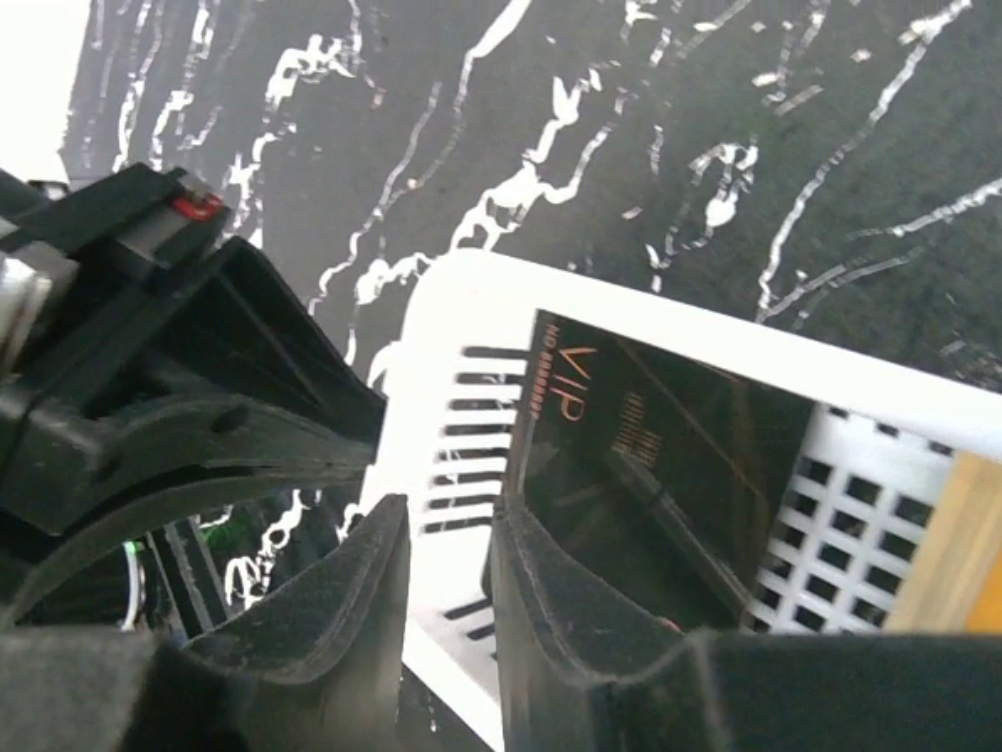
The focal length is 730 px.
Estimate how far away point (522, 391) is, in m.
0.194
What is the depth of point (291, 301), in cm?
20.2
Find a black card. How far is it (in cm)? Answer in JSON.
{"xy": [656, 446], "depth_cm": 16.8}
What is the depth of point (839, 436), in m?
0.143
